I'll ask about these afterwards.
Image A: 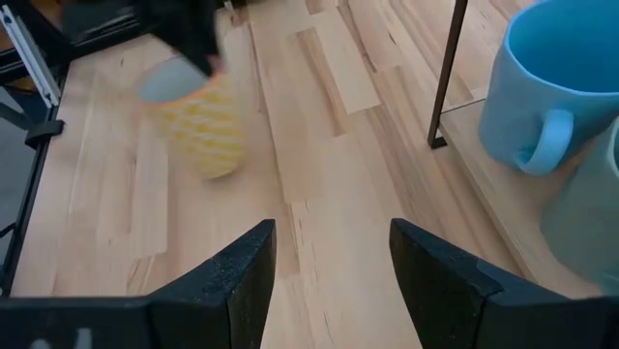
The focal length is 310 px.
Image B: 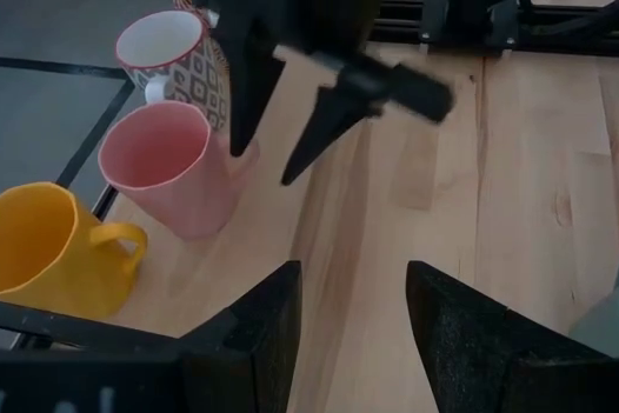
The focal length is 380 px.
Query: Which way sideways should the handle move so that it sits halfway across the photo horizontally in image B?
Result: right
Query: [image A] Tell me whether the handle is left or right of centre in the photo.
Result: right
